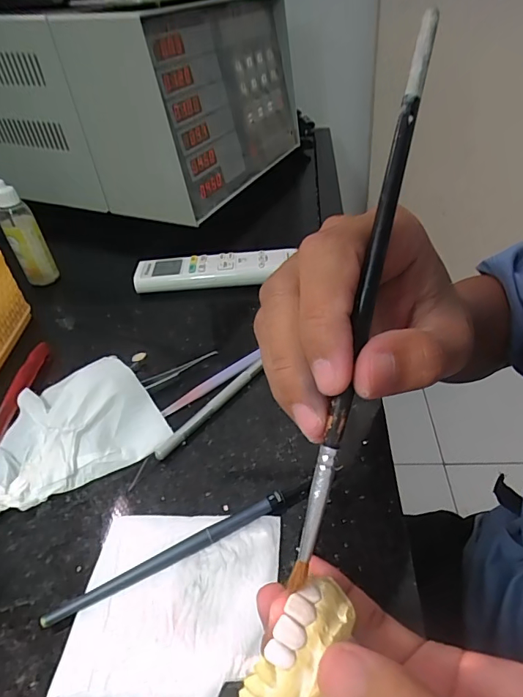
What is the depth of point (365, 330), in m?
0.138
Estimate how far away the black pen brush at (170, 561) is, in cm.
23.3
